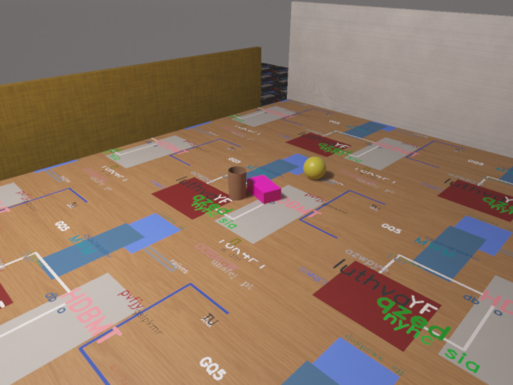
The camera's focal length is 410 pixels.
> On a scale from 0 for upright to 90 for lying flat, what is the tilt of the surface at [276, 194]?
Approx. 1°
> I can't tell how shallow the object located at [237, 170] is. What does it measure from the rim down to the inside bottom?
Approx. 0.048 metres
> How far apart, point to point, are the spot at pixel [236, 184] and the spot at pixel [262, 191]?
Approx. 0.045 metres
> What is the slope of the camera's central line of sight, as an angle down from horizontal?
Approx. 28°
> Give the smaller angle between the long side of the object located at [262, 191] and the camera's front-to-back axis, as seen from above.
Approx. 30°
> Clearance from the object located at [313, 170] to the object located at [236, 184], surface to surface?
Approx. 0.125 metres
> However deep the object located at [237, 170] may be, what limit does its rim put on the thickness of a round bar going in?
Approx. 0.030 metres
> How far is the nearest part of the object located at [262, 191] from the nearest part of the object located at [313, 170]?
Approx. 0.080 metres
